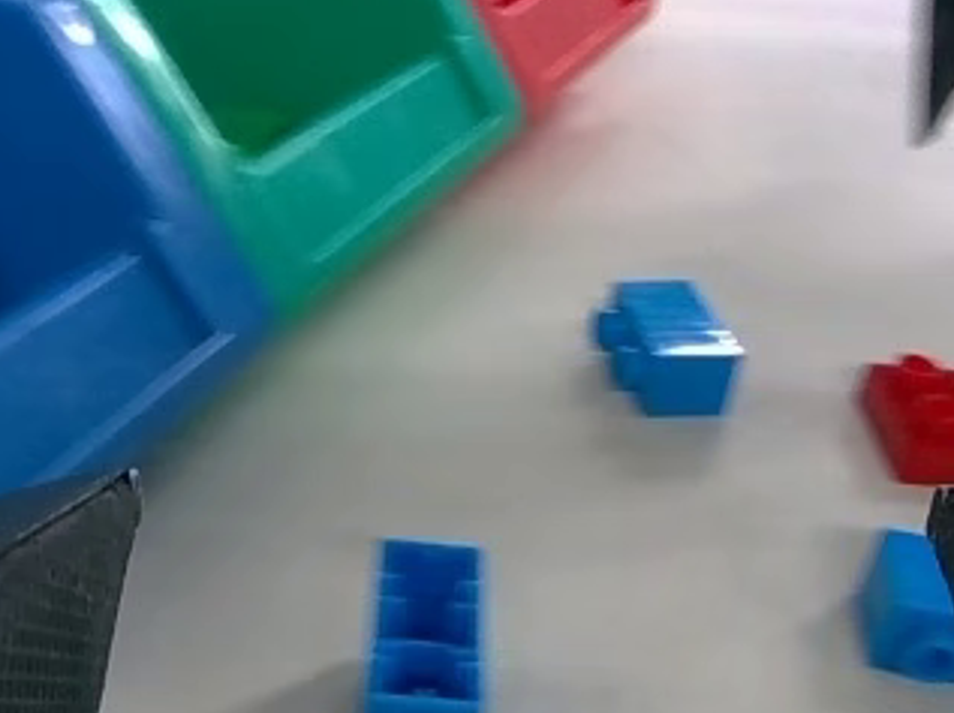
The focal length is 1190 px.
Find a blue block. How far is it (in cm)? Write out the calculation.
Position in the image: (907, 612)
Edge pixels: (883, 534), (924, 682)
Size in pixels = √((924 − 883)² + (682 − 534)²) = 154 px
Physical size ≈ 2.6 cm
Distance from the camera = focal length × physical size ÷ size in pixels = 1190 × 2.6 ÷ 154 = 20.1 cm
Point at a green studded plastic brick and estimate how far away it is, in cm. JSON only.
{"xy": [356, 46], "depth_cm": 30.1}
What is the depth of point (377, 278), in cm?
28.8
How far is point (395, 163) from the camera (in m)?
0.26
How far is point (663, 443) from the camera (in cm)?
25.0
